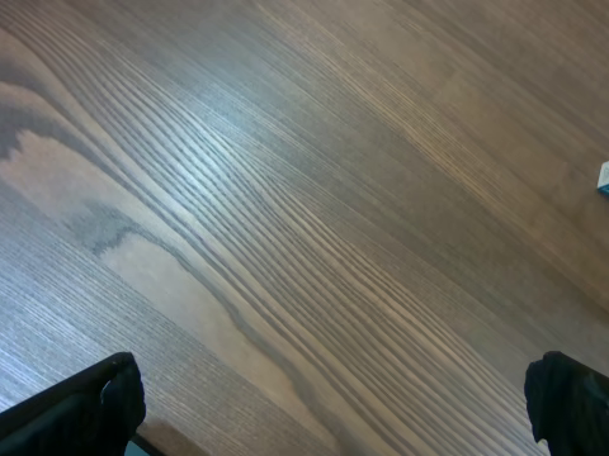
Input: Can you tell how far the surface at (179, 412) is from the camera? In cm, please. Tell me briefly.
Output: The surface at (179, 412) lies at roughly 34.9 centimeters from the camera.
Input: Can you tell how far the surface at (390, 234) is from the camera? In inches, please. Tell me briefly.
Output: Relative to the camera, the surface at (390, 234) sits at a depth of 15.3 inches.
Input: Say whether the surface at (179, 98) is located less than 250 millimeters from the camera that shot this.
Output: No
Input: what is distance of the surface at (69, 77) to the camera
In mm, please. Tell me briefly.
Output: Relative to the camera, the surface at (69, 77) sits at a depth of 395 millimeters.
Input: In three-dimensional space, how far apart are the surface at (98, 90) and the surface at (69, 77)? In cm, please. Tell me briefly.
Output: The distance separating the surface at (98, 90) and the surface at (69, 77) is roughly 2.8 centimeters.
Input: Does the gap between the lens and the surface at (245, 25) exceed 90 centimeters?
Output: No
